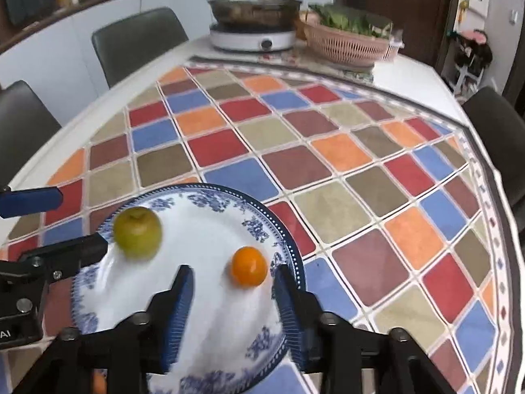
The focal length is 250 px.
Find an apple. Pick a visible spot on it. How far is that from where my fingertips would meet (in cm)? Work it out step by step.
Where the fingertips would meet: at (235, 273), depth ≈ 12.9 cm
Apple: at (136, 226), depth ≈ 20.5 cm
Forward = object depth - fingertip depth = 20.5 - 12.9 = 7.6 cm
Right of the fingertips ≈ -8.5 cm
Down from the fingertips ≈ -1.8 cm
Straight-line distance = √(forward² + right² + down²) = √(7.6² + (-8.5)² + (-1.8)²) = 11.5 cm
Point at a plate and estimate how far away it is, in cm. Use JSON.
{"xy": [233, 339], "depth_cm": 17.9}
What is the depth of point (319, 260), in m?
0.22
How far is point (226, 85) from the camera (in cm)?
44.7
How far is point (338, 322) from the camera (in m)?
0.08
